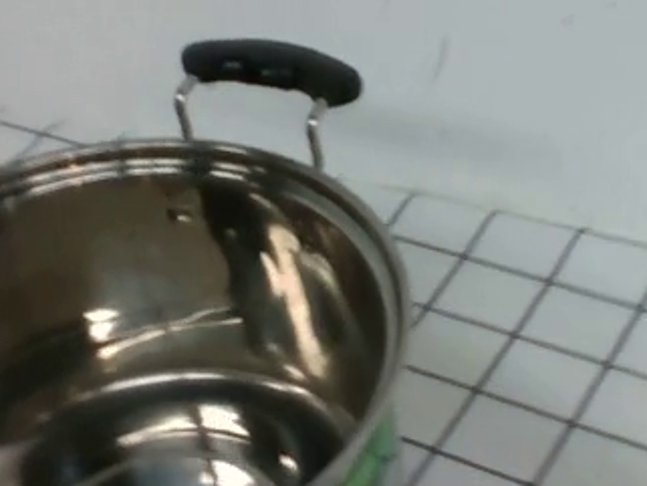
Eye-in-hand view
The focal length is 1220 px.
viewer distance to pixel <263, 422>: 52.8 centimetres
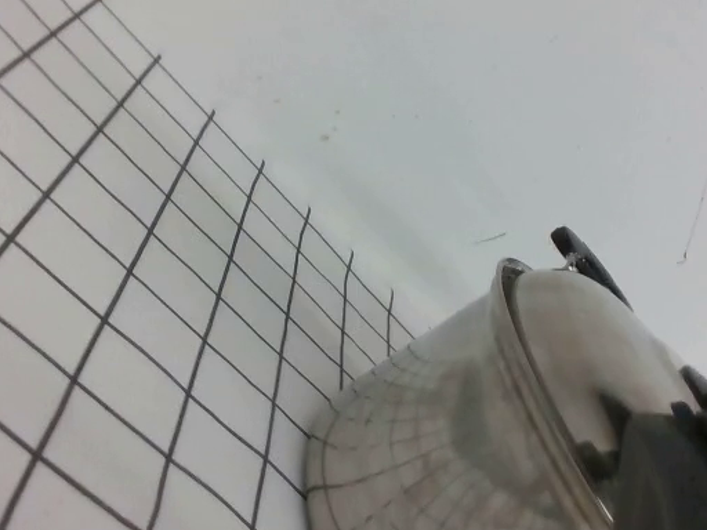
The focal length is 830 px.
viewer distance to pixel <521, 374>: 31.5 centimetres
